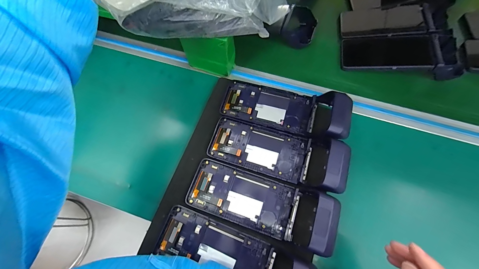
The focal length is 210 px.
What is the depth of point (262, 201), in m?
0.31
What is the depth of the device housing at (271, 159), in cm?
35.9
